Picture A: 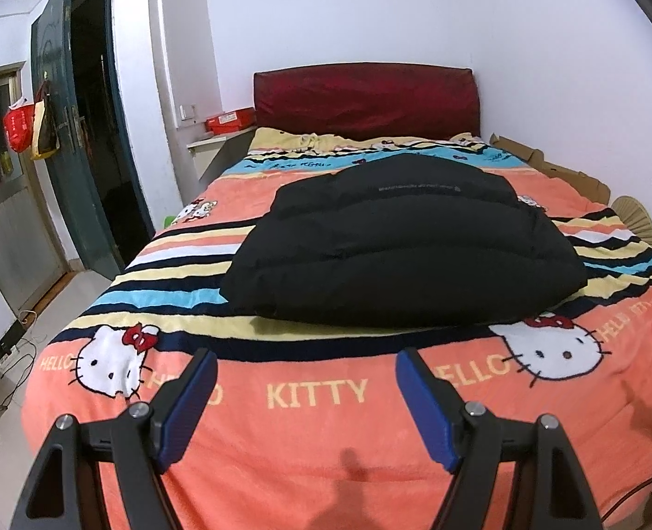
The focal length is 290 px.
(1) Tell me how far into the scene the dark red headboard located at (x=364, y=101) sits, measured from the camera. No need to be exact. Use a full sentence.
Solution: The dark red headboard located at (x=364, y=101) appears at a camera distance of 1.5 m.
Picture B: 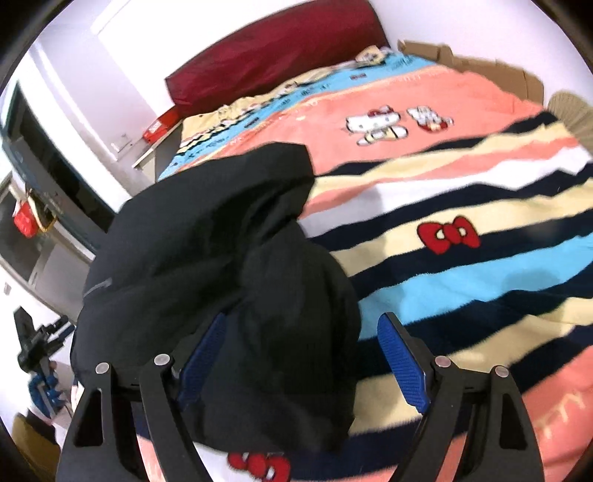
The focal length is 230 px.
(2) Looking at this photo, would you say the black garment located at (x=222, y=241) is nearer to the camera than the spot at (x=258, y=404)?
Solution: no
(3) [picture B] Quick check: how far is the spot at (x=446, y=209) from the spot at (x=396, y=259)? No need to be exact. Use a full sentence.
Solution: From the spot at (x=446, y=209) to the spot at (x=396, y=259) it is 0.1 m.
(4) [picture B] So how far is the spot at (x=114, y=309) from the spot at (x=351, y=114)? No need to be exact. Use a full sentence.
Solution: The distance from the spot at (x=114, y=309) to the spot at (x=351, y=114) is 0.7 m.
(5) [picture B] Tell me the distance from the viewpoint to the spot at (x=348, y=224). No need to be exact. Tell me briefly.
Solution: The spot at (x=348, y=224) is at a depth of 0.3 m.
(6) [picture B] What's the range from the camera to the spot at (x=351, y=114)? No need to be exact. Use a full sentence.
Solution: From where the picture was taken, the spot at (x=351, y=114) is about 0.6 m away.
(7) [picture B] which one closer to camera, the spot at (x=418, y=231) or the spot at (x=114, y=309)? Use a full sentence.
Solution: Depth-wise, of the spot at (x=418, y=231) and the spot at (x=114, y=309), the nearer is the spot at (x=114, y=309).
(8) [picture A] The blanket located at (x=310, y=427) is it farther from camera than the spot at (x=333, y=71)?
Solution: no
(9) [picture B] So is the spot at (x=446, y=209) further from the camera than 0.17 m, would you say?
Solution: yes
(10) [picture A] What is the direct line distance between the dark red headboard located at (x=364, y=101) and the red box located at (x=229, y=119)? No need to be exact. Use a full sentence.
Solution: Measured in 3D, the distance from the dark red headboard located at (x=364, y=101) to the red box located at (x=229, y=119) is 0.8 m.
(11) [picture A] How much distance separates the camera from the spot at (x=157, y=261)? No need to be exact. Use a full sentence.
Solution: The picture puts the spot at (x=157, y=261) at a depth of 0.6 m.
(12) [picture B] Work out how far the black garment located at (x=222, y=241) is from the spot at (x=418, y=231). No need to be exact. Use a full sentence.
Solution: The actual distance between the black garment located at (x=222, y=241) and the spot at (x=418, y=231) is close to 0.2 m.
